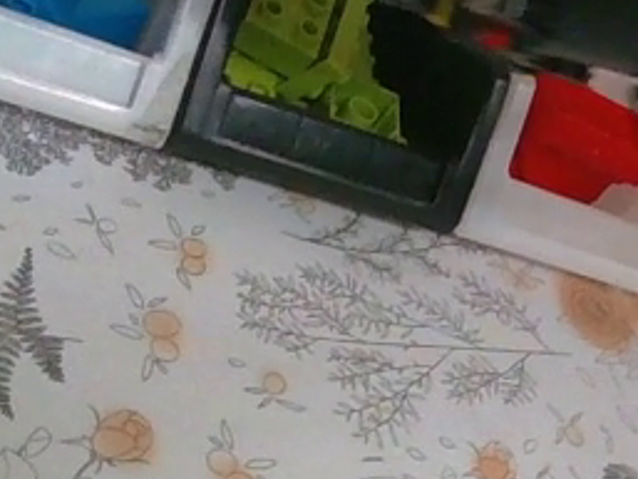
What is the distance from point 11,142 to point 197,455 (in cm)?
12.9

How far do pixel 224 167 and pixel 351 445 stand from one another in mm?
113

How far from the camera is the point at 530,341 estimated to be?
0.411m

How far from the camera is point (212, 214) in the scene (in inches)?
14.58

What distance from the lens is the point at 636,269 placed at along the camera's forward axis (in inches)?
16.27

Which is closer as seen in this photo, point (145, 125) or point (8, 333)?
point (8, 333)

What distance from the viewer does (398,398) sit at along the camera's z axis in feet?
1.174

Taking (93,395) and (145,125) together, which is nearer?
(93,395)

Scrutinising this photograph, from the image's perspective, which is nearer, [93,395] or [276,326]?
[93,395]

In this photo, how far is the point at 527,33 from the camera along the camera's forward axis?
0.780ft

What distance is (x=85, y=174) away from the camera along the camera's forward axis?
354 millimetres

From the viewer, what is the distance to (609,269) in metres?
0.411

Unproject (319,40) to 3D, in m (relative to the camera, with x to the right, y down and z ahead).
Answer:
(0.000, -0.078, 0.381)

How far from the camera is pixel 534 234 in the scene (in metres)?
0.393

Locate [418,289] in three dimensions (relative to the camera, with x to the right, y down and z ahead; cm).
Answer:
(4.1, 2.0, 39.8)

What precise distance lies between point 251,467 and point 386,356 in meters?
0.077

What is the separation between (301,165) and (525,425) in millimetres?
134

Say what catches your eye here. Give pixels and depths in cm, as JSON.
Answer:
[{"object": "black bin", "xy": [316, 137], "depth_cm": 36.8}]
